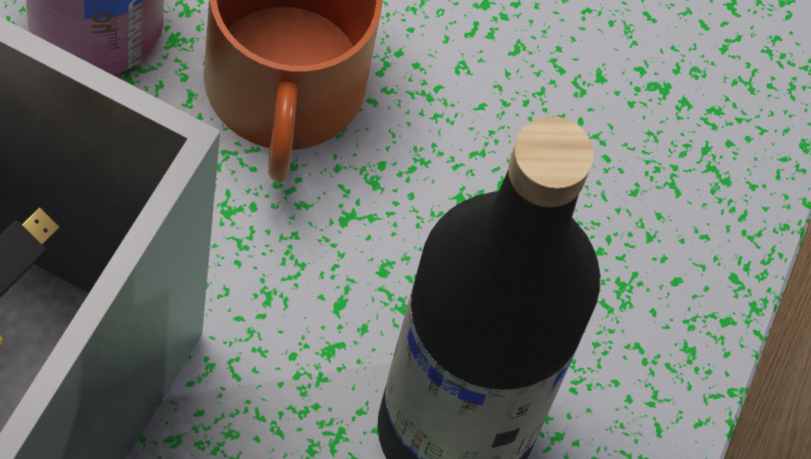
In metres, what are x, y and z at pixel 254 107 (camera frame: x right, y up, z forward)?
(-0.074, 0.060, 1.246)

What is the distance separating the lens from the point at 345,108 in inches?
49.82

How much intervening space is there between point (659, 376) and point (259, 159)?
0.23 m

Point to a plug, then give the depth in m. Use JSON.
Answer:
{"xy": [23, 247], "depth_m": 1.079}

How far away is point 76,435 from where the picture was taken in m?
1.06

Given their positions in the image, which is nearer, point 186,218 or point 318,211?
point 186,218

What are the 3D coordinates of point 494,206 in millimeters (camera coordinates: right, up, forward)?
(35, 9, 1002)

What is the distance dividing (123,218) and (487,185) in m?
0.23

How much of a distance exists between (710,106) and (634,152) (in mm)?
50

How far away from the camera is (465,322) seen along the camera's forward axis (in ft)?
3.41

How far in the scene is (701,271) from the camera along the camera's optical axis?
127.8cm

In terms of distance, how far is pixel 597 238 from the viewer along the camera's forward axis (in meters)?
1.28

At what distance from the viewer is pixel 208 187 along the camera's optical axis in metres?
1.07

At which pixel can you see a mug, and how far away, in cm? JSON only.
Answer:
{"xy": [282, 90], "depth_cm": 121.2}

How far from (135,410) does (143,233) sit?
17.2 centimetres

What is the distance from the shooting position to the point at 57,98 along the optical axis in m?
1.06

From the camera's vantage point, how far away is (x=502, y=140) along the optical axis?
4.254ft

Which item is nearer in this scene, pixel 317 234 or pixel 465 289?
pixel 465 289

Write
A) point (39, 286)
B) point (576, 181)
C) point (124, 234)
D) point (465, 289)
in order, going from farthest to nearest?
point (39, 286)
point (124, 234)
point (465, 289)
point (576, 181)
